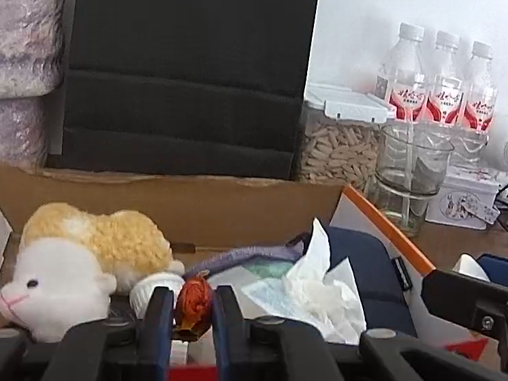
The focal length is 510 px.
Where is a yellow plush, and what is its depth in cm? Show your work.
Pixel: (131, 250)
Edge pixels: (35, 210), (176, 273)
Span in the image = sqrt((176 - 35)^2 + (273 - 210)^2) = 154 px
Real span: about 10.2 cm
Distance = focal length * real span / span in the image = 510 * 10.2 / 154 = 33.8 cm
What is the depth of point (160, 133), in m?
0.543
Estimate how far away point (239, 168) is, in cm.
55.6
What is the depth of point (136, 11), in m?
0.502
